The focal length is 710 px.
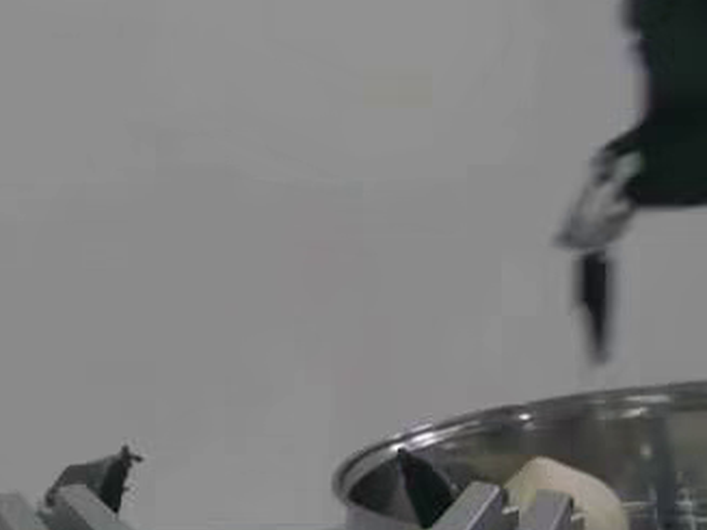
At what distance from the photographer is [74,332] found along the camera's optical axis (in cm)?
64.0

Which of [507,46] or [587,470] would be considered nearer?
[587,470]

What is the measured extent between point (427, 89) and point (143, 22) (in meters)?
0.283

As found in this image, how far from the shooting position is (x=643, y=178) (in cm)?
39.5

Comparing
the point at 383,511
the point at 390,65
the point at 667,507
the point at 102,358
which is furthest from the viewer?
the point at 390,65

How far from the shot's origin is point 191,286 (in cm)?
66.9

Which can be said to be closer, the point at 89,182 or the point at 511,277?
the point at 89,182

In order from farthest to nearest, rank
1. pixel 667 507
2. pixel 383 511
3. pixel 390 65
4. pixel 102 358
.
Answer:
pixel 390 65, pixel 102 358, pixel 667 507, pixel 383 511

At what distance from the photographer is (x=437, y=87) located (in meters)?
0.733

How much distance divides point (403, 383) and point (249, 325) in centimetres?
16.2

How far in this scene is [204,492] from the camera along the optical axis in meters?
0.665

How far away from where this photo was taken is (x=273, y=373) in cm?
68.5

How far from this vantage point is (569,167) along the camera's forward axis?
0.764 metres

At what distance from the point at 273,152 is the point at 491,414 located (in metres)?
0.343

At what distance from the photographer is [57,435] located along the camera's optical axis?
63.3 cm

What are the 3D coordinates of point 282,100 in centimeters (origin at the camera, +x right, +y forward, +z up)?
(-7.1, 69.5, 15.8)

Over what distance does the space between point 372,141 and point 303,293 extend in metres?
0.163

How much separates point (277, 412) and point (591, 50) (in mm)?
478

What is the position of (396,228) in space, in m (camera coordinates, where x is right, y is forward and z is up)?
(0.039, 0.718, 0.035)

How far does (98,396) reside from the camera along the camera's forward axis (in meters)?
0.644

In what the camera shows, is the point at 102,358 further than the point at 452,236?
No

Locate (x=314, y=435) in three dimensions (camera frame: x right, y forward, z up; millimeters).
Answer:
(-39, 692, -167)

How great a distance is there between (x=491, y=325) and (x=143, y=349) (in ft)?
1.127
